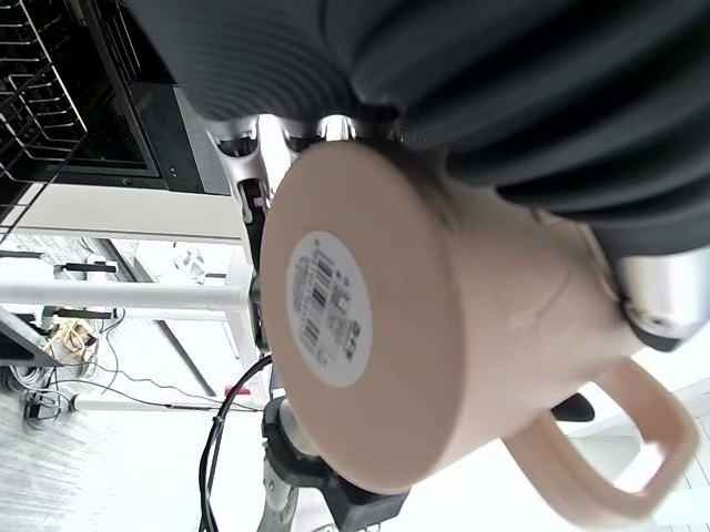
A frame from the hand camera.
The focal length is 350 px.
pixel (496, 385) range from camera ... 0.08 m
viewer distance to pixel (425, 181) ... 0.07 m
depth at pixel (63, 474) ... 1.12 m
